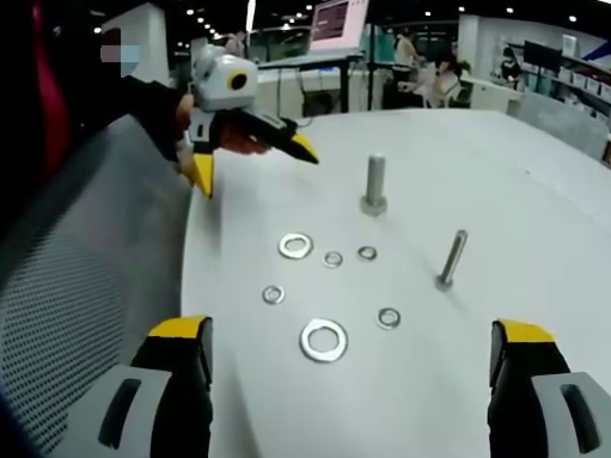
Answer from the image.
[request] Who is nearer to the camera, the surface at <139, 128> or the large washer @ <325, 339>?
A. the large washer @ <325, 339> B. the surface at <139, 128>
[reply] A. the large washer @ <325, 339>
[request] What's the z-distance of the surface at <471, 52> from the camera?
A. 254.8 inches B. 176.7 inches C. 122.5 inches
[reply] C. 122.5 inches
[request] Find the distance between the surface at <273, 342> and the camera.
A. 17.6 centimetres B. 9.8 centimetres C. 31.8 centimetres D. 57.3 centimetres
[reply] A. 17.6 centimetres
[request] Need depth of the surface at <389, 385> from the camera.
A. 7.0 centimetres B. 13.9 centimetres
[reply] B. 13.9 centimetres
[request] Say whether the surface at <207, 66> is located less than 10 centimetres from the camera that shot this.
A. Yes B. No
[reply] B. No
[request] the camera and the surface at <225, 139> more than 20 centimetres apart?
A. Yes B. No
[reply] A. Yes
